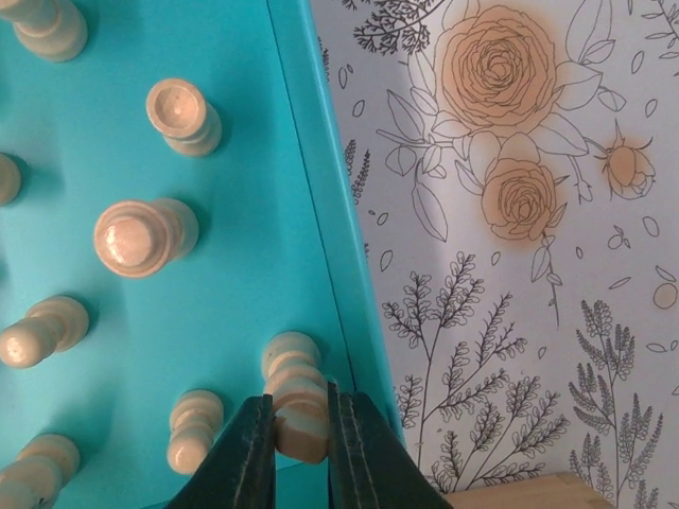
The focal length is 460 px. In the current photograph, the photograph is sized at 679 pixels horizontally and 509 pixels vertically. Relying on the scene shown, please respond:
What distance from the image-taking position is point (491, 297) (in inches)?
6.10

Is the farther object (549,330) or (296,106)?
(549,330)

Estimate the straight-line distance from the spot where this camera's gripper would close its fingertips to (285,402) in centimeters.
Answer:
1.3

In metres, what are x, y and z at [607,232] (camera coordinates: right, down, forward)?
(0.090, -0.007, 0.161)

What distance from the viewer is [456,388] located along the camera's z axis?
156mm

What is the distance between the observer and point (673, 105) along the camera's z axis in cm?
16.1

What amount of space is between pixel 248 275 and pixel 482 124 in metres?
0.087

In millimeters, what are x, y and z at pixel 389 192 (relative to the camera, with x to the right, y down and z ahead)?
(15, -19, 144)

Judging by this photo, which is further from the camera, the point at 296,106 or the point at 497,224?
the point at 497,224

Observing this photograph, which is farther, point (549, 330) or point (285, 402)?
point (549, 330)

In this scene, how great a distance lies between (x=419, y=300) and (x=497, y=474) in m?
0.069

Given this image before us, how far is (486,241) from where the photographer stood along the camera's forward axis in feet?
0.500

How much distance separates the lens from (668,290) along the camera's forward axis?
168 mm

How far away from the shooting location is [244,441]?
68 millimetres

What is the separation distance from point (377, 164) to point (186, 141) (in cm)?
6.0

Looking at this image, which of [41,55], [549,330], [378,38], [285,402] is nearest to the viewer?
[285,402]

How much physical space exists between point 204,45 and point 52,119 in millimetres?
47

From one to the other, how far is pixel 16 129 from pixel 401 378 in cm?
13.7

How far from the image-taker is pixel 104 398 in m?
0.130

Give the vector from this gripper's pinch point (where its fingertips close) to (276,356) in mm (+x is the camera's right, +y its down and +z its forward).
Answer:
(-12, -5, 34)

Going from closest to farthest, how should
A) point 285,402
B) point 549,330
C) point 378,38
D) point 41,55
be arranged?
1. point 285,402
2. point 41,55
3. point 378,38
4. point 549,330

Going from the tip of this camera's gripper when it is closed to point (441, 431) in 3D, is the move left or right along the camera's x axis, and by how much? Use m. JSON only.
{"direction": "right", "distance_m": 0.041}

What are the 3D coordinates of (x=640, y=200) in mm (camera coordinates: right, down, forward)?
(101, -18, 162)

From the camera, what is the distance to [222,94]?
128 millimetres

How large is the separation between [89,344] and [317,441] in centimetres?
8.9

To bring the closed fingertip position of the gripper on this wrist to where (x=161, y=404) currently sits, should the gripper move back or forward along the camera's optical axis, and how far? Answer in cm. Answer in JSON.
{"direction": "forward", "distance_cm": 3.9}

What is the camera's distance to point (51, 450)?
122 millimetres
